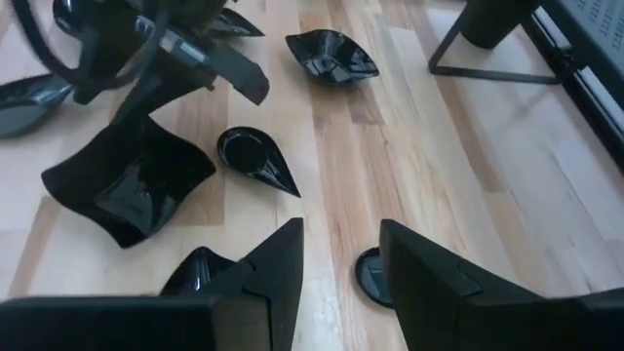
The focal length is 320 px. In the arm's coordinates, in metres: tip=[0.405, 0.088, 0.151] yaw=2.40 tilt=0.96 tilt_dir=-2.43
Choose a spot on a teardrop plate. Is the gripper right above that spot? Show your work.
Teardrop plate: pixel (255, 155)
Going straight down, the gripper lands at: (290, 315)
Gap right in the image ≈ -0.039 m
Gap up in the image ≈ 0.127 m
Image right, in the arm's axes = (cos(yaw), sin(yaw)) = (cos(2.40), sin(2.40)) = (-0.737, 0.675)
Image up, in the arm's axes = (-sin(yaw), cos(yaw)) = (-0.675, -0.737)
Move = gap right * image right + gap up * image up = -0.039 * (-0.737, 0.675) + 0.127 * (-0.675, -0.737) = (-0.057, -0.120) m
Goal = tip + move = (0.405, 0.088) + (-0.057, -0.120) = (0.348, -0.032) m
Length of the move = sqrt((-0.057)^2 + (-0.120)^2) = 0.133 m
Lined up (within 0.02 m)? 0.133 >= 0.02, so no
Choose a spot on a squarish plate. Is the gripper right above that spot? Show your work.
Squarish plate: pixel (128, 185)
Going straight down, the gripper lands at: (290, 315)
Gap right in the image ≈ -0.126 m
Gap up in the image ≈ 0.075 m
Image right, in the arm's axes = (cos(yaw), sin(yaw)) = (cos(2.40), sin(2.40)) = (-0.737, 0.675)
Image up, in the arm's axes = (-sin(yaw), cos(yaw)) = (-0.675, -0.737)
Move = gap right * image right + gap up * image up = -0.126 * (-0.737, 0.675) + 0.075 * (-0.675, -0.737) = (0.042, -0.140) m
Goal = tip + move = (0.405, 0.088) + (0.042, -0.140) = (0.447, -0.052) m
Length of the move = sqrt(0.042^2 + (-0.140)^2) = 0.146 m
Lined up (within 0.02 m)? 0.146 >= 0.02, so no
